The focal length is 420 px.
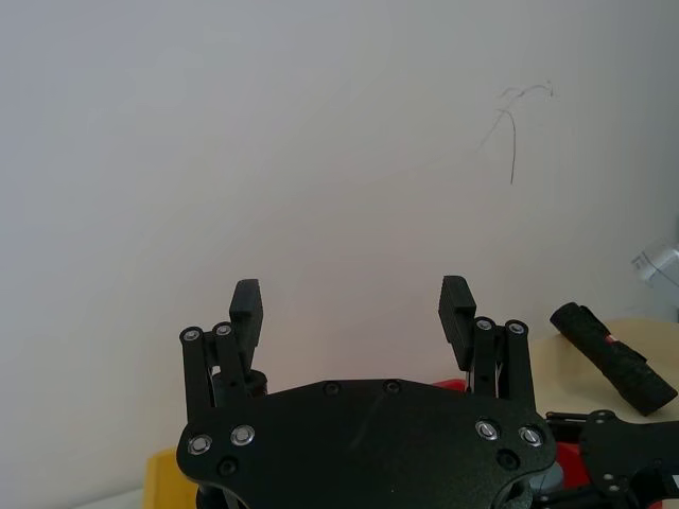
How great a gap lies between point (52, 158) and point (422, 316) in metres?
0.472

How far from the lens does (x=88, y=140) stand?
0.400 meters

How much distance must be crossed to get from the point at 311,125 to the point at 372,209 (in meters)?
0.127

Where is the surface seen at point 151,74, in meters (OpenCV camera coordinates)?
(-0.186, -0.180, 0.411)

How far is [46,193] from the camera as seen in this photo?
394 millimetres

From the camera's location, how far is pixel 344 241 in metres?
0.526

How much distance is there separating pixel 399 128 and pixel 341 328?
0.862 feet

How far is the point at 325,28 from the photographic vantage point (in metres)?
0.467

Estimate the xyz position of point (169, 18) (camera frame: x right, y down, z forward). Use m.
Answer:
(-0.167, -0.235, 0.408)

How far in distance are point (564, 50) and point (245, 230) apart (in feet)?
1.734

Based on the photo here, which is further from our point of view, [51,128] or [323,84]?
[323,84]

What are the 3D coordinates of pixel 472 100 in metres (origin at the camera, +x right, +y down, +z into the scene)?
(0.179, -0.208, 0.554)

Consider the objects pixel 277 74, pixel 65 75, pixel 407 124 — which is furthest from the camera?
pixel 407 124

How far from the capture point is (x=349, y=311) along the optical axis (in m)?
0.543

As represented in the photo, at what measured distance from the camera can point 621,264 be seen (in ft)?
2.289

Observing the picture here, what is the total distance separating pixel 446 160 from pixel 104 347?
0.460 m

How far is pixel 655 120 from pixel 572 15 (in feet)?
0.796

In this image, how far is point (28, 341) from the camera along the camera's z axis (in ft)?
1.301

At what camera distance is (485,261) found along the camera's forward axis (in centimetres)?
60.5

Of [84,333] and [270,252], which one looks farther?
[270,252]

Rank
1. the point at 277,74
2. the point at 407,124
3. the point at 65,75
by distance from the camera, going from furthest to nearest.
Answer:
the point at 407,124, the point at 277,74, the point at 65,75

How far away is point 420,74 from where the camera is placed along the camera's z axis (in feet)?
1.708
